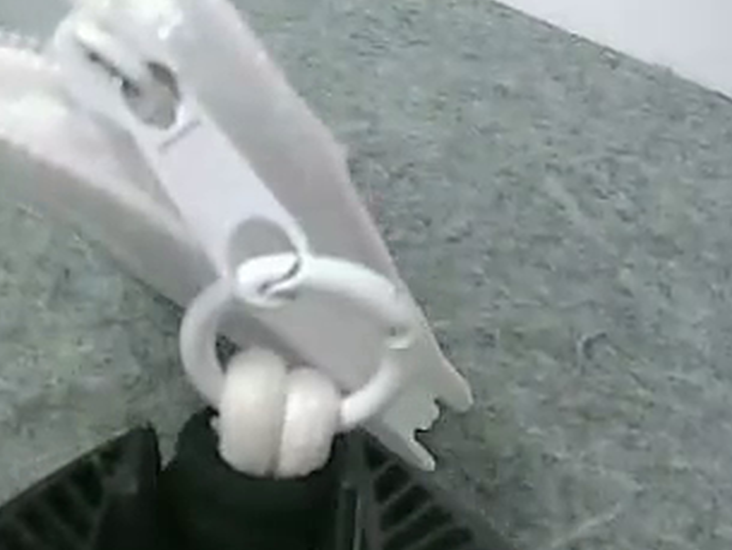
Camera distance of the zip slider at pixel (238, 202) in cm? 11.6
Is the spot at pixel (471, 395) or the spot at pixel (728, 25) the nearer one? spot at pixel (471, 395)
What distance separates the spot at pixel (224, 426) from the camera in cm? 12.4
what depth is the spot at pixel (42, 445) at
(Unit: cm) 27.6
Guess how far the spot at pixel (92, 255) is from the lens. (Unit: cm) 33.5
